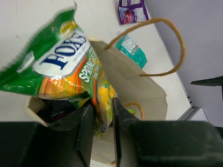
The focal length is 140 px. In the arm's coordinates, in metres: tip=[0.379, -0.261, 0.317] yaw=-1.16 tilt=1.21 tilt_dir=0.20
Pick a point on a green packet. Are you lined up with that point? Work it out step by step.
Green packet: pixel (62, 69)
Spot straight below the gripper: (58, 114)
Gap right in the picture ≈ -0.049 m (measured parallel to the ground, though from here the point appears right of the landing spot)
Gap up in the picture ≈ 0.019 m
Picture right, in the arm's axes = (cos(yaw), sin(yaw)) = (cos(-1.16), sin(-1.16)) = (0.399, -0.917)
Picture up, in the arm's axes = (-sin(yaw), cos(yaw)) = (0.917, 0.399)
Move = gap right × picture right + gap up × picture up = -0.049 × (0.399, -0.917) + 0.019 × (0.917, 0.399) = (-0.002, 0.053) m
New position = tip + move = (0.379, -0.261) + (-0.002, 0.053) = (0.377, -0.208) m
Distance to move = √((-0.002)² + 0.053²) = 0.053 m
Lined up (within 0.02 m)? 0.053 ≥ 0.02, so no
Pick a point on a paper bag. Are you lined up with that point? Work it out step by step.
Paper bag: pixel (134, 85)
Spot straight below the gripper: (58, 114)
Gap right in the picture ≈ 0.106 m
Gap up in the picture ≈ 0.049 m
Picture right, in the arm's axes = (cos(yaw), sin(yaw)) = (cos(-1.16), sin(-1.16)) = (0.399, -0.917)
Picture up, in the arm's axes = (-sin(yaw), cos(yaw)) = (0.917, 0.399)
Move = gap right × picture right + gap up × picture up = 0.106 × (0.399, -0.917) + 0.049 × (0.917, 0.399) = (0.087, -0.078) m
New position = tip + move = (0.379, -0.261) + (0.087, -0.078) = (0.466, -0.339) m
Distance to move = √(0.087² + (-0.078)²) = 0.117 m
Lined up (within 0.02 m)? 0.117 ≥ 0.02, so no
